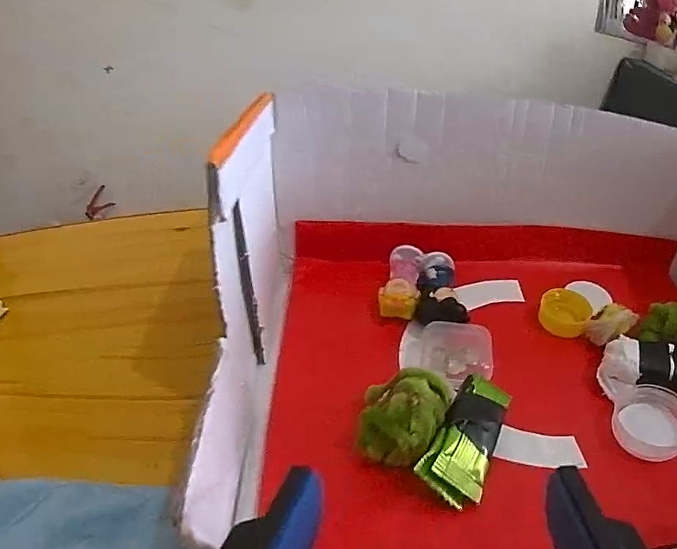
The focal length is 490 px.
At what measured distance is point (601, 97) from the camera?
1.153 meters

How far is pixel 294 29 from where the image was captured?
1.063 metres

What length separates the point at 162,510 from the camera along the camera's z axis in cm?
17.2

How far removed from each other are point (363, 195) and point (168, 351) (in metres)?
0.139

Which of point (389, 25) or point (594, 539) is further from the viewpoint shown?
point (389, 25)

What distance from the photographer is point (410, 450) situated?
6.70 inches

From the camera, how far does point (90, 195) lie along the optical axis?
1265mm

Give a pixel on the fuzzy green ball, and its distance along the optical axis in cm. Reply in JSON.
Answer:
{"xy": [402, 417], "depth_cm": 17.1}

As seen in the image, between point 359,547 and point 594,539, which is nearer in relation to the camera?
point 594,539

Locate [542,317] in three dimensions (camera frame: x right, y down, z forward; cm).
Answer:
(11.0, 2.2, 25.0)

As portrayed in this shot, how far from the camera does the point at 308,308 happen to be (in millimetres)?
268

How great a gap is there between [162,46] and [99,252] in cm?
93.1

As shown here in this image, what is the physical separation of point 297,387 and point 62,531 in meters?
0.127

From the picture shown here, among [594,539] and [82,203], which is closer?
[594,539]

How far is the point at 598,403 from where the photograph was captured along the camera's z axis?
20.3cm

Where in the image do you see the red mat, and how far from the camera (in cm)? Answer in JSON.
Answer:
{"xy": [353, 517], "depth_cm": 16.4}

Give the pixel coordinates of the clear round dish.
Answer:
(653, 423)

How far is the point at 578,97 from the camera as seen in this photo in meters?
1.155

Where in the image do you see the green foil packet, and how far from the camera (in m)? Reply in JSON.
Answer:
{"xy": [462, 441], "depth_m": 0.170}

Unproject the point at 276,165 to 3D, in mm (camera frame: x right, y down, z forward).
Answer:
(-36, -62, 270)

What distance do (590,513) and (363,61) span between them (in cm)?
117.6
